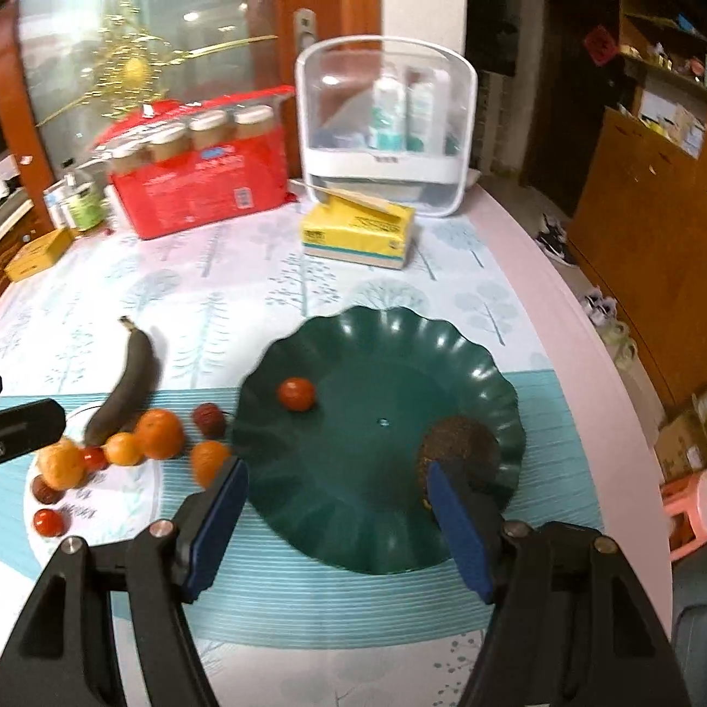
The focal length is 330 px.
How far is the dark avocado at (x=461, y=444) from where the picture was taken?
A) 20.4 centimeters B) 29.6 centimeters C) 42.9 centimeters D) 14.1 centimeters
A
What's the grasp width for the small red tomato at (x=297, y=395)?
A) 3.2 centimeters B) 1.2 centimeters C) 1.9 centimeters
A
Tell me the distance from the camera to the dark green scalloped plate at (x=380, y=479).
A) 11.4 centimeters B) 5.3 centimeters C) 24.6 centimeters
C
